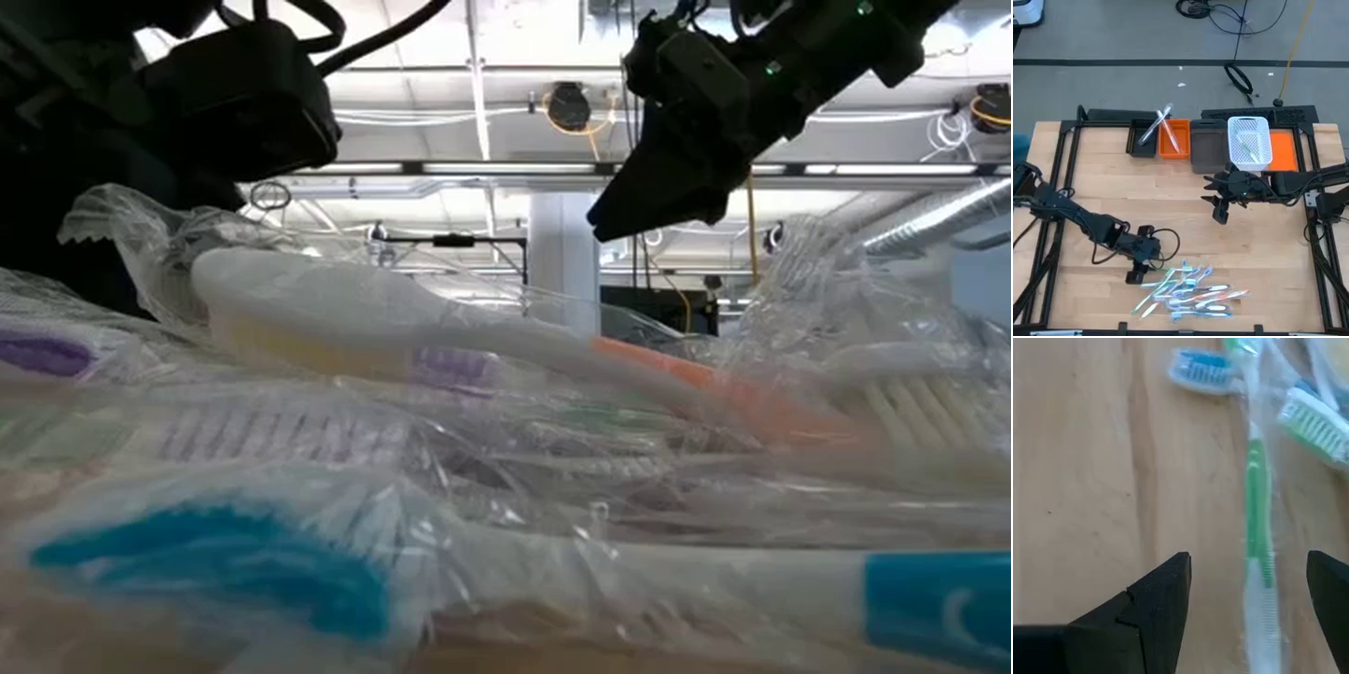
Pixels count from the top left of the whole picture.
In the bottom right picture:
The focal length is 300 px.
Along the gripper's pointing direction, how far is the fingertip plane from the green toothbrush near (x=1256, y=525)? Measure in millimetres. 23
